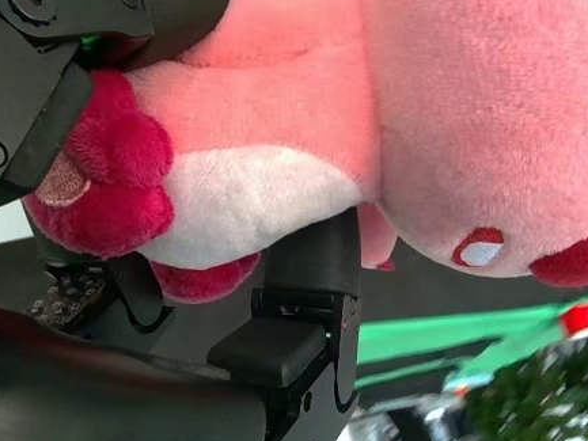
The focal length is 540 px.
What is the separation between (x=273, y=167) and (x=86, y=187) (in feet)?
0.105

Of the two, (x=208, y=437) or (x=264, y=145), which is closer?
(x=208, y=437)

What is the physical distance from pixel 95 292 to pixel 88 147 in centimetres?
4.8

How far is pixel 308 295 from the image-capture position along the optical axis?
0.416ft

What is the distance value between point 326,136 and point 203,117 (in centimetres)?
2.3

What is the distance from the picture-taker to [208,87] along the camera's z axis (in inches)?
3.81

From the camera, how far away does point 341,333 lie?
125 millimetres

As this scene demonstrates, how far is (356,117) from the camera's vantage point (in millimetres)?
101

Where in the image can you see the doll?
[492,99]

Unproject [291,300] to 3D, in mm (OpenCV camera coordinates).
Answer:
(-1, 19, 128)

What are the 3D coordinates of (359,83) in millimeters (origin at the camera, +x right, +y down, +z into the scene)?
(12, -25, 101)

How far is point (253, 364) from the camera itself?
10.5 cm

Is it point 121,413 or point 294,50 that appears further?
point 294,50

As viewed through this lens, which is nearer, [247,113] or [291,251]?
[247,113]

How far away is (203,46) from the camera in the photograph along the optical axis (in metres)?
0.098

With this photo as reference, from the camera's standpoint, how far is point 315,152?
0.099m

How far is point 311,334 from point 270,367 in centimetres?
1.5

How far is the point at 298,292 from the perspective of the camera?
12.7 centimetres
